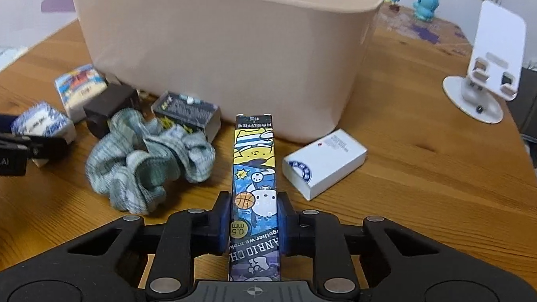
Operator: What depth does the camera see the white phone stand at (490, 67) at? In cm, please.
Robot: 23.4 cm
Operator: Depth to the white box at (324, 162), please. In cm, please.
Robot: 20.0 cm
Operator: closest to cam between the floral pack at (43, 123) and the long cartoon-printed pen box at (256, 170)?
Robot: the long cartoon-printed pen box
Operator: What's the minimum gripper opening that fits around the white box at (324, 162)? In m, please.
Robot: 0.034 m
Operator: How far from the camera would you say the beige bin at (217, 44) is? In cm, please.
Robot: 19.1 cm
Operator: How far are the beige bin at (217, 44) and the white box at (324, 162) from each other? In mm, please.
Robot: 109 mm
